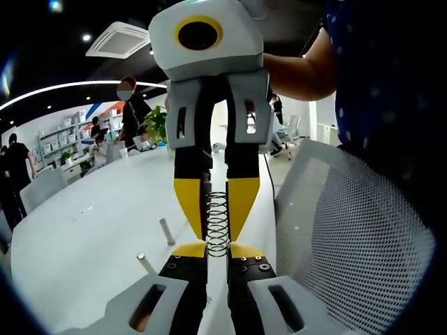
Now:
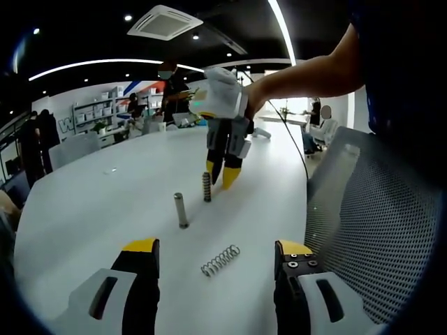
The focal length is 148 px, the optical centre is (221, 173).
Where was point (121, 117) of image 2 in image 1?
[85, 143]
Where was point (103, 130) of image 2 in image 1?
[69, 160]
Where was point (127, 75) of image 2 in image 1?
[88, 98]
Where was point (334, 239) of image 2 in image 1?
[306, 267]
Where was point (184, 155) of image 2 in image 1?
[146, 187]
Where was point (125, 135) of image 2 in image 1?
[91, 162]
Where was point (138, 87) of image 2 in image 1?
[99, 110]
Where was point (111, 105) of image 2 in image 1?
[74, 132]
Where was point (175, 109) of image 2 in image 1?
[136, 131]
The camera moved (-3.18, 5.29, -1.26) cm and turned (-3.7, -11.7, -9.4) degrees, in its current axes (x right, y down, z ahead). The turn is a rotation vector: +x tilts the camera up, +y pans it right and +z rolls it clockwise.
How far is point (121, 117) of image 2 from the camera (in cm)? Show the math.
Same point in image 1: (85, 143)
Lens distortion: too large to triangulate
Depth by eye ≈ 336.1 cm
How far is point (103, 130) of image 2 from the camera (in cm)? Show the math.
Same point in image 1: (69, 160)
Lens distortion: too large to triangulate
Depth by eye ≈ 234.0 cm
